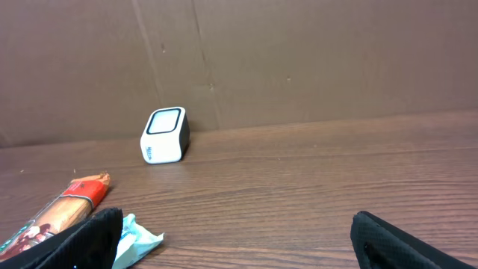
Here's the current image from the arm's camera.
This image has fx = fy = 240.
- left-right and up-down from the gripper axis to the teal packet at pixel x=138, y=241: Left by 12.4 cm, then down by 17.7 cm
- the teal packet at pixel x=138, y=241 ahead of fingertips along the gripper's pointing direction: 14.5 cm
